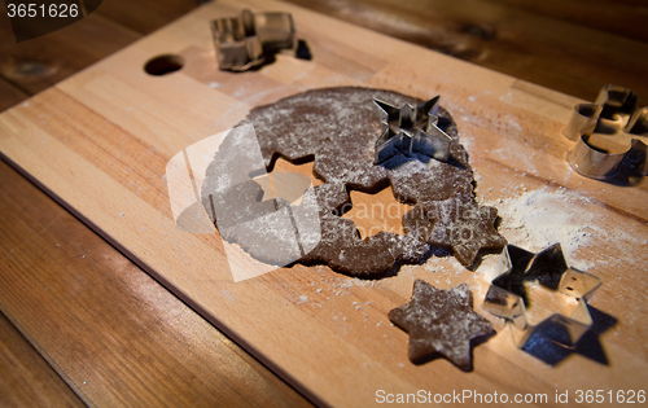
(1) From where the camera is, is the brown dough seen at (347, 170) the more distant one compared to the raw star-shaped cookie seen at (441, 324)?
Solution: Yes
(2) Is the camera more than 50 centimetres away from the point at (113, 262)?
Solution: No
(3) Which of the star-shaped cookie cutter seen at (548, 277) and the point at (31, 136) is the camera farther from?
Solution: The point at (31, 136)
(4) If I'm looking through this camera, how far away is the point at (469, 27)? Use cm.
Solution: Around 54.6 centimetres
(5) What distance is the point at (125, 162) from the camera at? Use cm.
Solution: Around 41.8 centimetres
(6) What's the as-the-crow-flies distance from the raw star-shaped cookie seen at (441, 324) to the brown dough seen at (347, 170)? Use cm.
Solution: Around 13.0 centimetres
